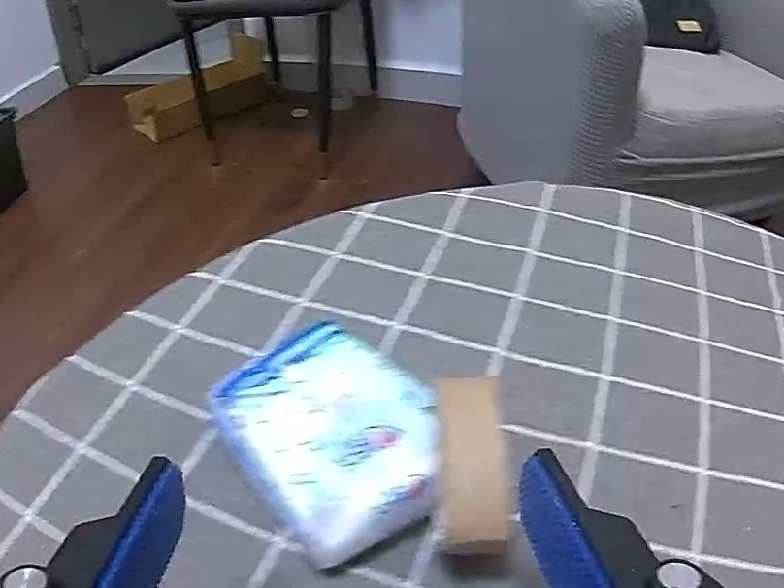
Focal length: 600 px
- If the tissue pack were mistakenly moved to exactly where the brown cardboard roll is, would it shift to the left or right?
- right
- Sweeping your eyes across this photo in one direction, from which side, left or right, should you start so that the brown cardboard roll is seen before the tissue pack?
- right
